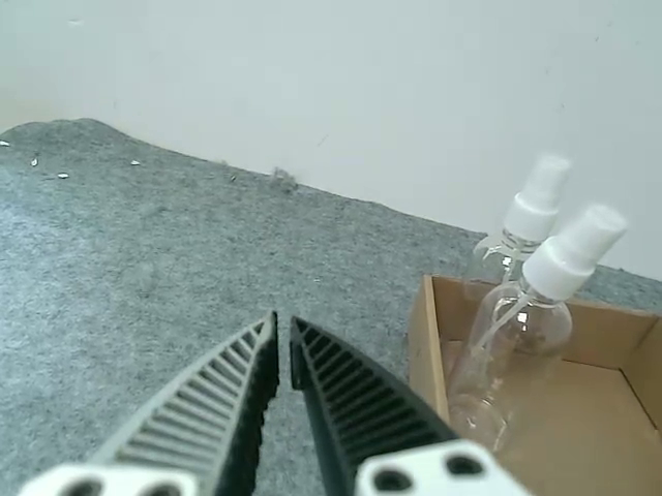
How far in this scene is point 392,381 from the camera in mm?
104

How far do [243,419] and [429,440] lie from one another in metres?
0.04

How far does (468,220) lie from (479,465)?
48.2cm

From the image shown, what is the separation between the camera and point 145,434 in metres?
0.09

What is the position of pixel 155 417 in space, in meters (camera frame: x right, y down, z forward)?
(-0.034, 0.035, 0.095)

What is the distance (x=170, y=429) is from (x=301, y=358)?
0.128 feet

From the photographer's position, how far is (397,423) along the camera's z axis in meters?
0.09

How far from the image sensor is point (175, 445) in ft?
0.29

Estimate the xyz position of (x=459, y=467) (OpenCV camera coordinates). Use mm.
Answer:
(23, 37, 79)

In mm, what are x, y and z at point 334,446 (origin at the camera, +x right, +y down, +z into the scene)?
(2, 38, 89)

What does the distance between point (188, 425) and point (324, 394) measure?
2.9 centimetres

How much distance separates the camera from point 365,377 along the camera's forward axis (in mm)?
108

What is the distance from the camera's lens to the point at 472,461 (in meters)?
0.08

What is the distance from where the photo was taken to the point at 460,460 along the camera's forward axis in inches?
3.13

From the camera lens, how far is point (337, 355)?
0.12 m

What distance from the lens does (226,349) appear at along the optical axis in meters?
0.12
